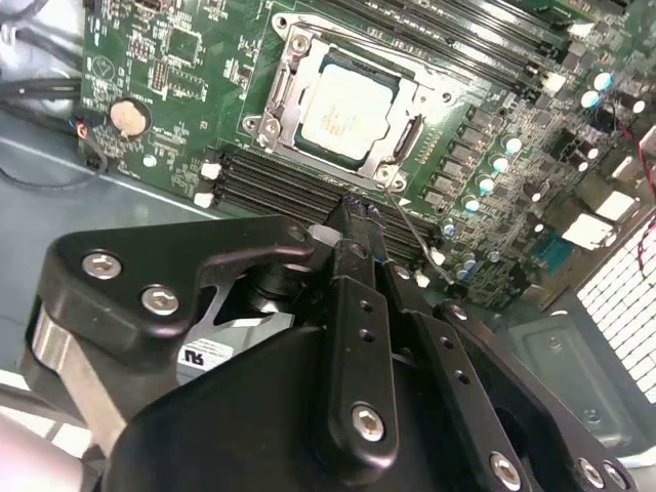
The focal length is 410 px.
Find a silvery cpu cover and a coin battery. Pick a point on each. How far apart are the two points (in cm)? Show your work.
Silvery cpu cover: at (279, 94), depth ≈ 21.7 cm
Coin battery: at (127, 116), depth ≈ 22.9 cm
Difference in the image plane ≈ 8.8 cm
Depth difference = 22.9 - 21.7 = 1.2 cm
Total distance = √(difference in the image plane² + depth difference²) = √(8.8² + 1.2²) = 8.9 cm
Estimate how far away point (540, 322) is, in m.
0.235
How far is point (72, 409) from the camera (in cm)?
7.6
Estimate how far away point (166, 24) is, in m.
0.207
